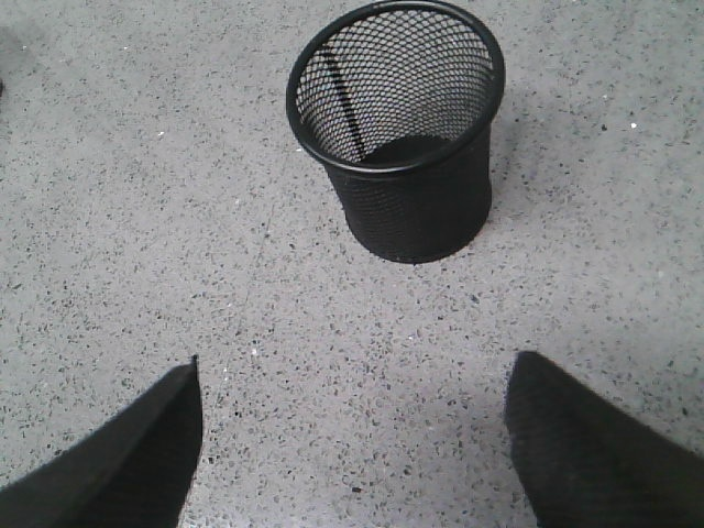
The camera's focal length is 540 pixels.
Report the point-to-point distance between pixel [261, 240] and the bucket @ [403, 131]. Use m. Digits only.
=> 0.103
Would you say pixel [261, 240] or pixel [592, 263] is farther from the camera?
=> pixel [261, 240]
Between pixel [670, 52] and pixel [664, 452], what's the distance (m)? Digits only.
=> 0.308
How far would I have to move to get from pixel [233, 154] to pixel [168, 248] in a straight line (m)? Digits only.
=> 0.072
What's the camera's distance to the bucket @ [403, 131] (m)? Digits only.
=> 0.309
